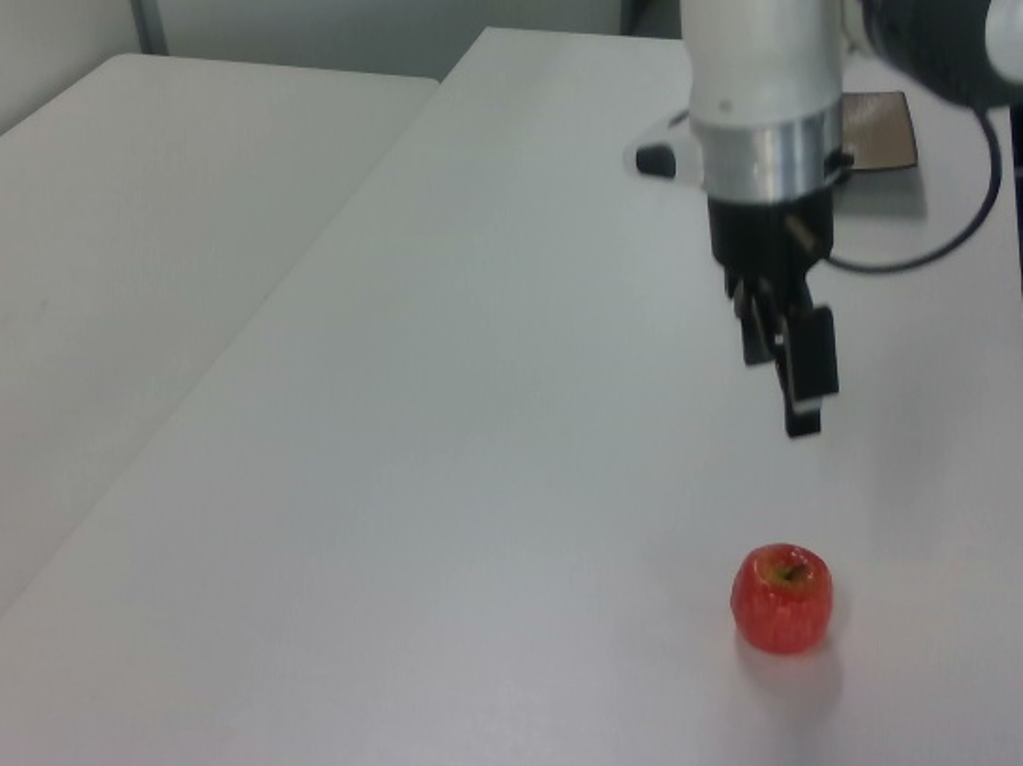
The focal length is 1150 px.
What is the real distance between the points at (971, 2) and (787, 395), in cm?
27.2
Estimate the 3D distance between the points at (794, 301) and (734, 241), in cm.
5.3
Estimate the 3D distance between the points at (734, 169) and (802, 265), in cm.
8.0
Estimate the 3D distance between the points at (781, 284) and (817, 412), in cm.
9.1
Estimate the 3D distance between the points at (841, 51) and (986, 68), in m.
0.108
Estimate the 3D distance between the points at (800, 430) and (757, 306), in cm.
8.7
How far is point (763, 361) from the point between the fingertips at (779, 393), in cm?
4.3
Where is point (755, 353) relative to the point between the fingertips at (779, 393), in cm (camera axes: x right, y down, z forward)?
-0.7, -2.7, 3.4
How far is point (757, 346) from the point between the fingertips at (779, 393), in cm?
4.5
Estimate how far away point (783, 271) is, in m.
0.710
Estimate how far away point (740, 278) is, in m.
0.765
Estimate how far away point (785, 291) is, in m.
0.716
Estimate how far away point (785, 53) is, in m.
0.635
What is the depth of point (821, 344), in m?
0.699
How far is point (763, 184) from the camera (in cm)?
67.6
